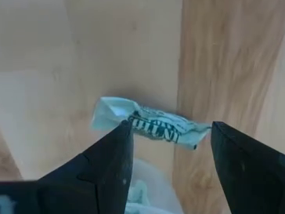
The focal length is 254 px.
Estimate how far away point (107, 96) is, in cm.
11.9
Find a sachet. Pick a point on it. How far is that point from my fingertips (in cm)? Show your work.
Where the fingertips would meet: at (175, 134), depth ≈ 11.0 cm
Sachet: at (149, 125), depth ≈ 12.2 cm
Ahead = object depth - fingertip depth = 12.2 - 11.0 = 1.2 cm
Right of the fingertips ≈ -1.1 cm
Down from the fingertips ≈ -0.2 cm
Total distance = √(ahead² + right² + down²) = √(1.2² + (-1.1)² + (-0.2)²) = 1.6 cm
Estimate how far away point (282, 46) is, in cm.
11.4
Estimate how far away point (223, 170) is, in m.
0.094
